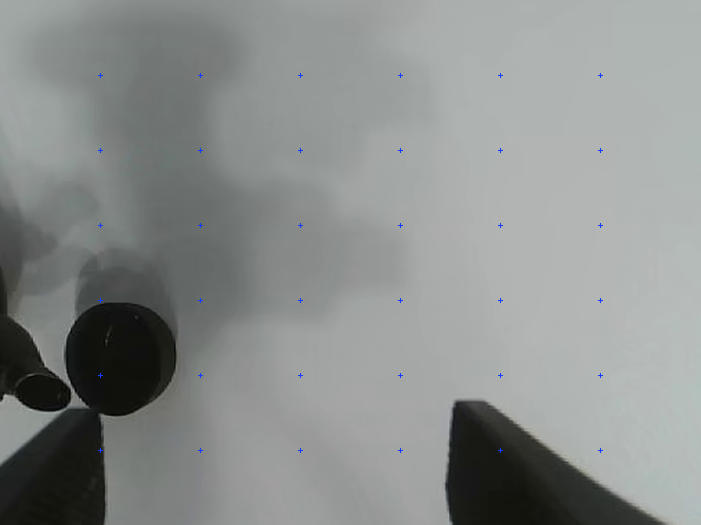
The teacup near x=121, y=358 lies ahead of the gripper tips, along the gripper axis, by 18.6 cm.
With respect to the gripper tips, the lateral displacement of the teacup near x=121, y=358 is 5.5 cm left.
